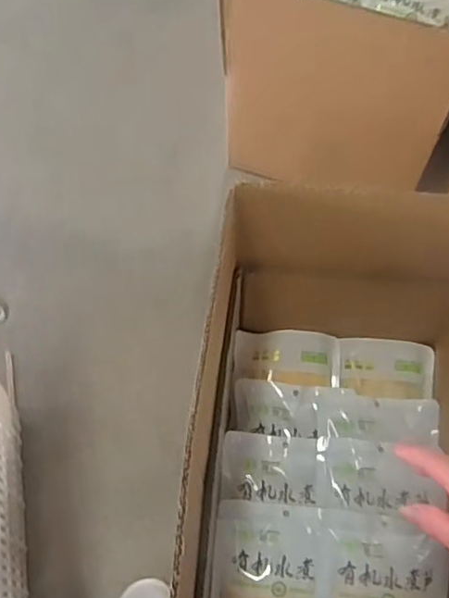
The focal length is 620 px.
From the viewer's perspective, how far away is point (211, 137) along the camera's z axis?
3.527ft

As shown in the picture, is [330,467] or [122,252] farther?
[122,252]

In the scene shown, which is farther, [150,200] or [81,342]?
[150,200]

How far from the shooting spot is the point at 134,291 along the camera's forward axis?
0.947 m

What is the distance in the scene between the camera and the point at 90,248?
0.996 metres

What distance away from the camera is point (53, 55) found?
1.168 metres

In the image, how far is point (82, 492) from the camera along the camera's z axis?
2.650ft

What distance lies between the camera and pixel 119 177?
3.480 ft

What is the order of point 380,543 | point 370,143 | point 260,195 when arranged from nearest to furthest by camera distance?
point 260,195 → point 380,543 → point 370,143

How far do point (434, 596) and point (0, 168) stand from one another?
0.911 meters

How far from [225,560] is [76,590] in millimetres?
205

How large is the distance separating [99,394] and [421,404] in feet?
1.460

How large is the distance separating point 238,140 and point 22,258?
1.244ft

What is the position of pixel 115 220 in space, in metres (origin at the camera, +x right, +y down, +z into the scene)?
(-0.174, -0.120, 1.017)

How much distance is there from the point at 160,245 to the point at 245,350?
0.795 feet

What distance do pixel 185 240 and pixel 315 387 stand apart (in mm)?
325

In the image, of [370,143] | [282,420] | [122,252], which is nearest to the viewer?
[282,420]

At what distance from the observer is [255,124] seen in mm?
946

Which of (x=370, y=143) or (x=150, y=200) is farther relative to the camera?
(x=150, y=200)

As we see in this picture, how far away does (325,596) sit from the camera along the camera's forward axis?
67.3cm

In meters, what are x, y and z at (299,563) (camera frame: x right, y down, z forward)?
(0.087, 0.309, 0.690)

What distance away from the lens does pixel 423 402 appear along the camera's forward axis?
0.830m

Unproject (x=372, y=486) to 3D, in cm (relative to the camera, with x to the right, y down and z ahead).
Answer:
(18.3, 23.4, 74.3)
